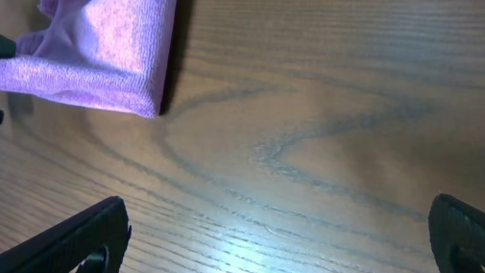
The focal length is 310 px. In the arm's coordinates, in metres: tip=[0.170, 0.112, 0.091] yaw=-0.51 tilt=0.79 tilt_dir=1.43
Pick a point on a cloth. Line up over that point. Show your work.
Cloth: pixel (89, 62)
Where the gripper would land: (333, 209)
Offset right in the image ≈ -0.189 m
Offset up in the image ≈ 0.113 m
Image right, in the arm's axes = (cos(yaw), sin(yaw)) = (cos(-0.51), sin(-0.51)) = (0.873, -0.488)
Image up, in the arm's axes = (-sin(yaw), cos(yaw)) = (0.488, 0.873)
Move = offset right × image right + offset up × image up = -0.189 × (0.873, -0.488) + 0.113 × (0.488, 0.873) = (-0.110, 0.191) m
New position = tip + move = (0.170, 0.112) + (-0.110, 0.191) = (0.060, 0.303) m
Length of the move = √((-0.110)² + 0.191²) = 0.220 m
Lined up to begin with (within 0.02 m)? 0.220 ≥ 0.02, so no
